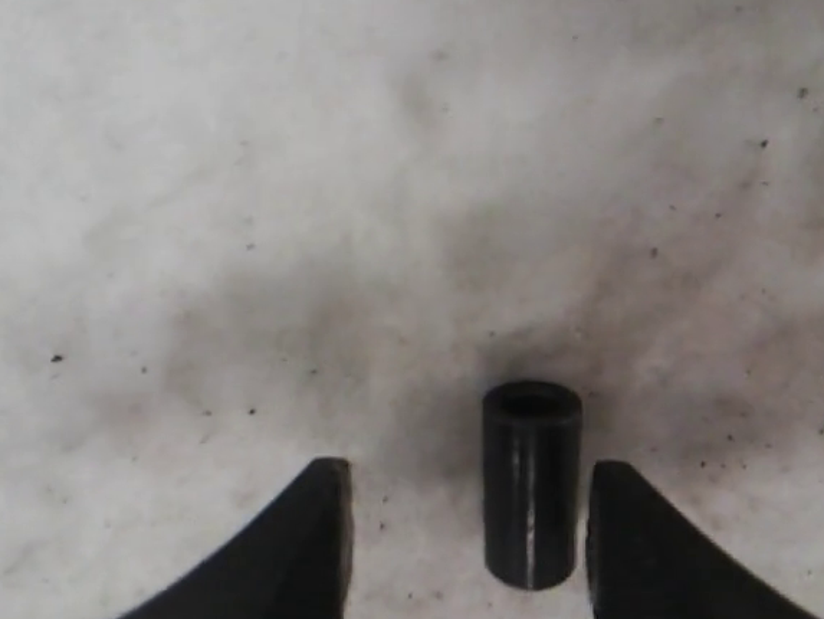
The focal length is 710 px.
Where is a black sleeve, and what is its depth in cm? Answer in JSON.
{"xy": [532, 484], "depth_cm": 12.1}
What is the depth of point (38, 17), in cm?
11.1
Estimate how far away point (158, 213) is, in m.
0.122
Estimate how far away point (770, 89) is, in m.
0.124
